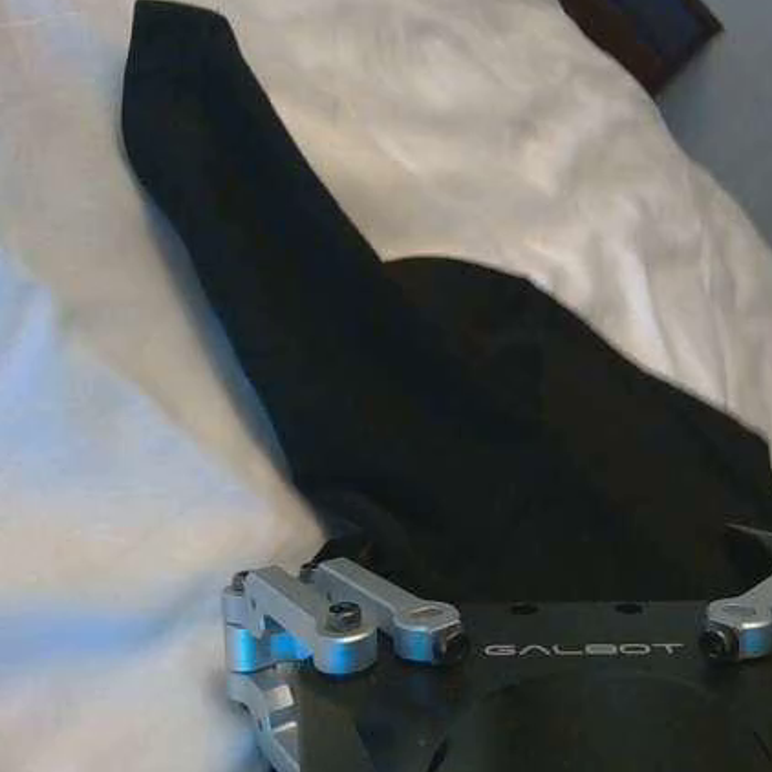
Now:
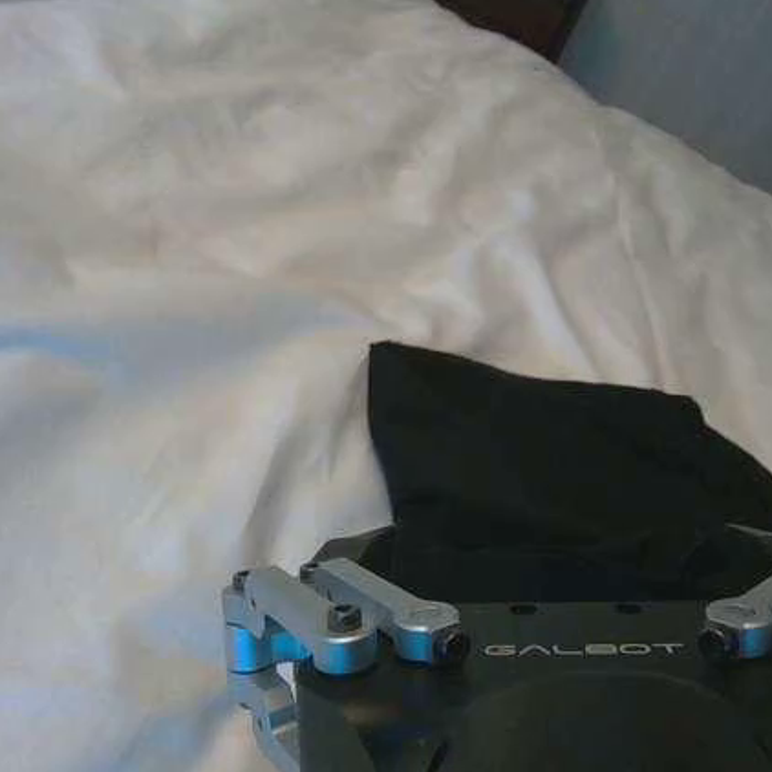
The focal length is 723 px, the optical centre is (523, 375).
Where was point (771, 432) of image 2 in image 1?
out of view
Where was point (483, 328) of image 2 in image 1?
[591, 302]
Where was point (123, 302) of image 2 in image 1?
[316, 147]
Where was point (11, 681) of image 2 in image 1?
[188, 439]
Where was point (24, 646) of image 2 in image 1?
[201, 413]
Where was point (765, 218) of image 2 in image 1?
out of view
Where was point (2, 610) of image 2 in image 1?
[186, 373]
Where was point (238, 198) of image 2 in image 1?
[403, 104]
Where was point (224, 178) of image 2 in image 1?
[393, 82]
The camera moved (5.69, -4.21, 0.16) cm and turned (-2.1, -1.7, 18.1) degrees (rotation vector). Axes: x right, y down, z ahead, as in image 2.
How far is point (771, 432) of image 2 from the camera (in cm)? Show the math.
In image 1: out of view, so can't triangulate
Depth by eye ≈ 50.3 cm
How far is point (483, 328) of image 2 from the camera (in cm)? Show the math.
In image 1: (591, 302)
Lens distortion: small
With the camera's turn undone = (591, 302) rotated by (2.1, 1.7, -18.1) degrees = (582, 254)
Parallax in x = 582 - 483 = 99 px
Pixels from centre = 582 - 523 = 59 px
Depth = (focal length * move right - pixels from centre * move ahead) / parallax = (723 * 5.69 - 59 * 0.16) / 99 = (4113.87 - 9.44) / 99 = 4104.43 / 99 = 41.5 cm
